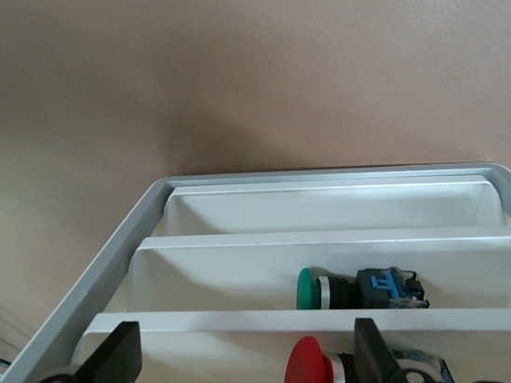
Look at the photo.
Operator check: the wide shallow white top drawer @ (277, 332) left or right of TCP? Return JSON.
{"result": "right"}
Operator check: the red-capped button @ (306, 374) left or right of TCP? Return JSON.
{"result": "right"}
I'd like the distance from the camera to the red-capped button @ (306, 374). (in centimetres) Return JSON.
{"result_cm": 15.3}
